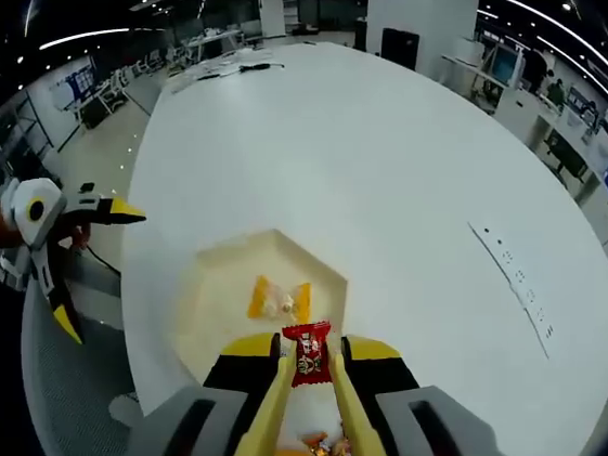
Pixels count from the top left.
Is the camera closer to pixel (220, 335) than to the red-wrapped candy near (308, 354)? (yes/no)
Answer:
no
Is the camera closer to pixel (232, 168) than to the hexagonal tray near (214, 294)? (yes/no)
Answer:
no
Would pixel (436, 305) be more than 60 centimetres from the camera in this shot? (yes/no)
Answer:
no
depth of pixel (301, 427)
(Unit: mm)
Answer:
179 millimetres
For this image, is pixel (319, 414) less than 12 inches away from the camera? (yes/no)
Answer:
yes
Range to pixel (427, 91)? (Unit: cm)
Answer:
67.0 centimetres
